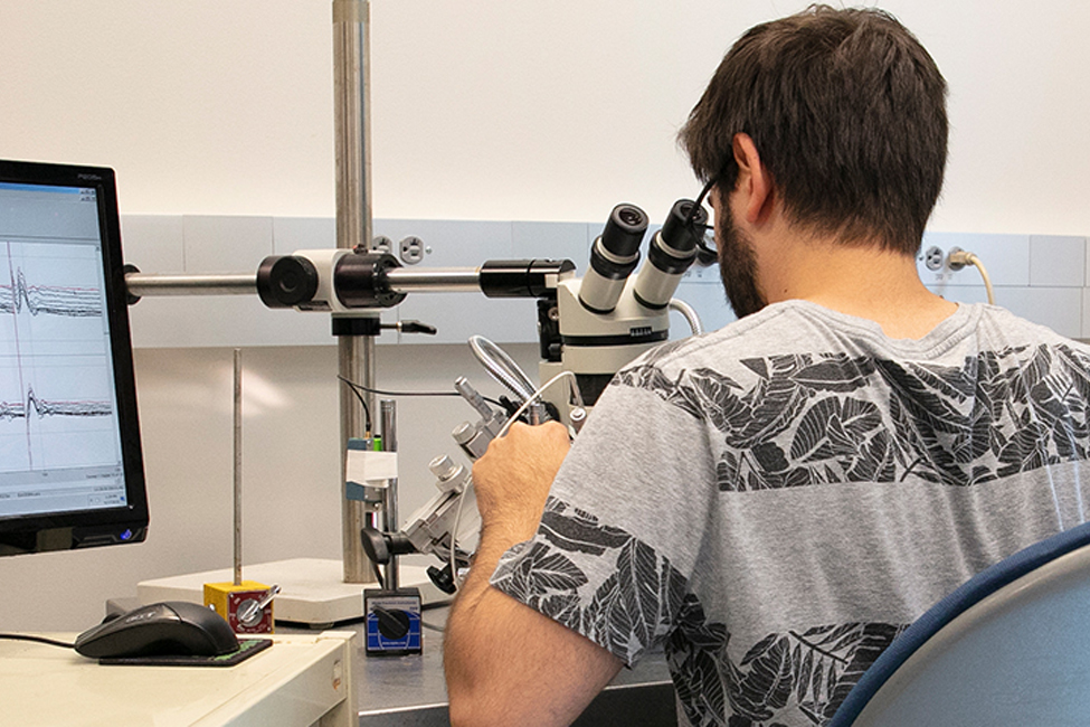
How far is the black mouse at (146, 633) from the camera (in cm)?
81.3
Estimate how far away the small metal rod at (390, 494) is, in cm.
133.5
